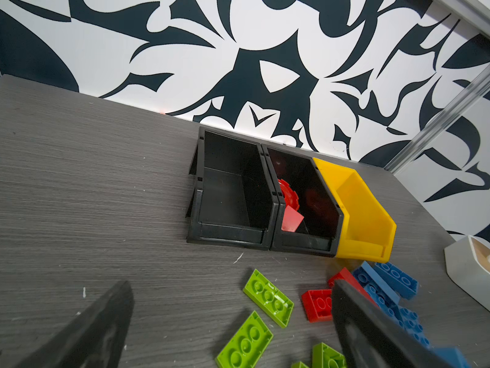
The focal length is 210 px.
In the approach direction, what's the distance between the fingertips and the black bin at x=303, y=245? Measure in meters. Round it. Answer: 0.18 m
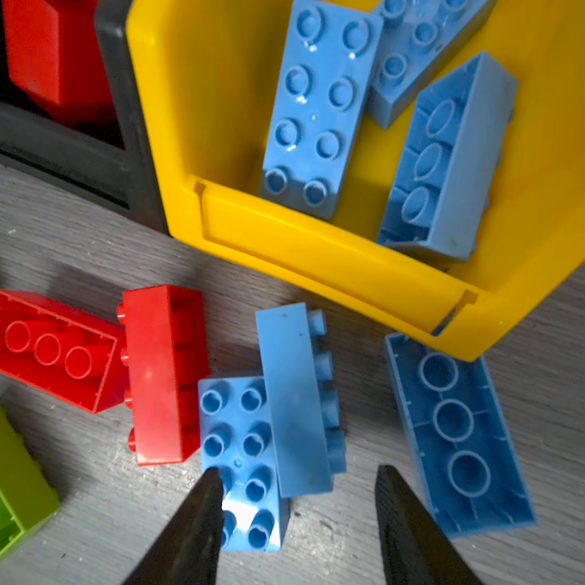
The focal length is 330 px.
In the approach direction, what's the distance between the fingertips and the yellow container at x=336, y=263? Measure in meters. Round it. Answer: 0.04 m
